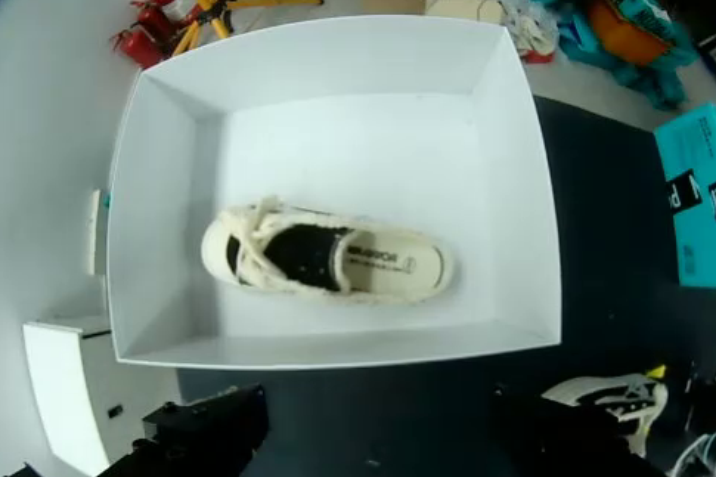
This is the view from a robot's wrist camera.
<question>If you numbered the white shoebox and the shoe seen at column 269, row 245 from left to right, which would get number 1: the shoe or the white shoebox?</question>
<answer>The shoe.</answer>
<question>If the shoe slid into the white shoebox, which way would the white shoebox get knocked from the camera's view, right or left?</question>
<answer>Right.</answer>
